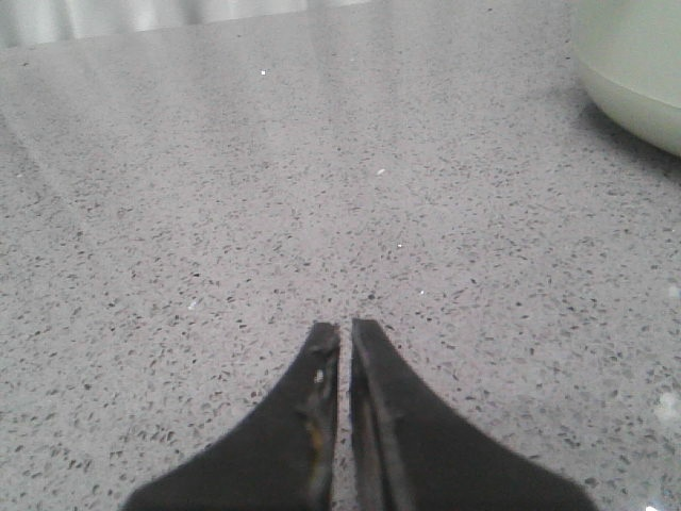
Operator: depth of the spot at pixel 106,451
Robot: around 0.155 metres
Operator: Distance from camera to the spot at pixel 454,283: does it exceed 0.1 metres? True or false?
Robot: true
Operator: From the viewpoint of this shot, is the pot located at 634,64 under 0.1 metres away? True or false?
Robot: false
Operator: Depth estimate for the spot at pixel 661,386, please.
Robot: around 0.152 metres
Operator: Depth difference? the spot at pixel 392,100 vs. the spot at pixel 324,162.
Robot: around 0.063 metres
